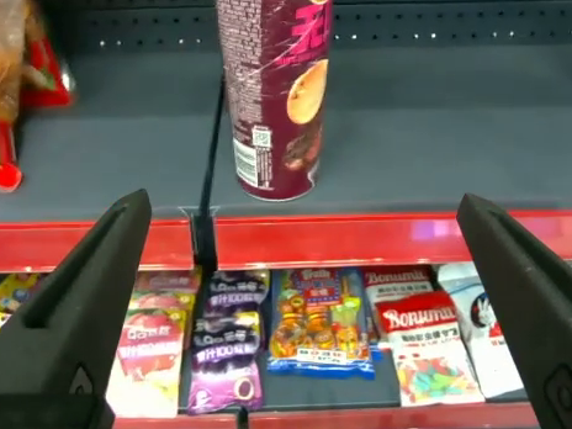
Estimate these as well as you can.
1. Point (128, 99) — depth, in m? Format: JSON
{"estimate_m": 0.416}
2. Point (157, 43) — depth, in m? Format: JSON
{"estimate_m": 0.491}
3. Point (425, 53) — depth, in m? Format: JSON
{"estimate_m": 0.502}
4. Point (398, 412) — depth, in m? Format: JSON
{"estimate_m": 0.591}
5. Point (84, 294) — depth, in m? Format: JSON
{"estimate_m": 0.085}
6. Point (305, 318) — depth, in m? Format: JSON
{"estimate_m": 0.650}
